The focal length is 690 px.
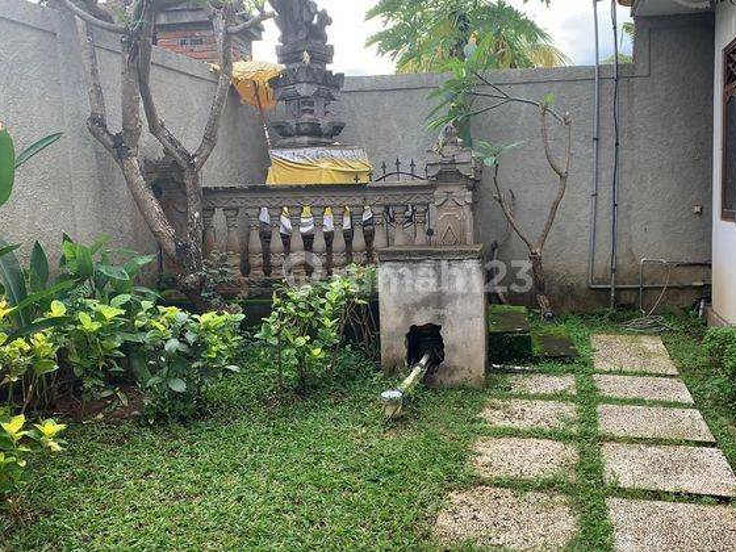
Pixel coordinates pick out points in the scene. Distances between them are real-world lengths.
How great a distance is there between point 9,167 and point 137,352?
46.6 inches

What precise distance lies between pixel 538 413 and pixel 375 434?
3.45 feet

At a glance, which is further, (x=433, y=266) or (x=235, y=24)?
(x=235, y=24)

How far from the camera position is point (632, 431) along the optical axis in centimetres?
373

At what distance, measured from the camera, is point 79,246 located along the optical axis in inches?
165

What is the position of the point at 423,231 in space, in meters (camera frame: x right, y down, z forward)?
(0.46, -0.36, 5.62)

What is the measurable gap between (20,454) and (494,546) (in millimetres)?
1847

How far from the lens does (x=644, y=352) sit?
551cm

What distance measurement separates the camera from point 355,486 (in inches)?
120

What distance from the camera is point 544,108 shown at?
6.19 m

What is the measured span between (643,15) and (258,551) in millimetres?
6146

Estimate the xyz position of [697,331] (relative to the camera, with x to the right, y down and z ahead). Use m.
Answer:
(3.01, 0.51, 6.14)

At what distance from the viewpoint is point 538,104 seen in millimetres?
6433

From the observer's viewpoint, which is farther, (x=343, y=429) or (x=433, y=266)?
(x=433, y=266)

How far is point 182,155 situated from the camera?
5.25 m

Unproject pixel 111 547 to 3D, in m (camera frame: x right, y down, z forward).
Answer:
(-0.93, 0.99, 2.56)

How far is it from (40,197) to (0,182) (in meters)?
0.87

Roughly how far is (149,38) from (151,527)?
11.2 feet

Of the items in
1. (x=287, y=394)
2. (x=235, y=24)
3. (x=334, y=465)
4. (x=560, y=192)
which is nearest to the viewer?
(x=334, y=465)

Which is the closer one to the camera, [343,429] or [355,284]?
[343,429]

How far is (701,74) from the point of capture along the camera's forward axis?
6516mm

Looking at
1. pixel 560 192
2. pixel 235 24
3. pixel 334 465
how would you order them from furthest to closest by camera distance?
pixel 560 192 > pixel 235 24 > pixel 334 465

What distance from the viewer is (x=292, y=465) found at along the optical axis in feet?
10.8
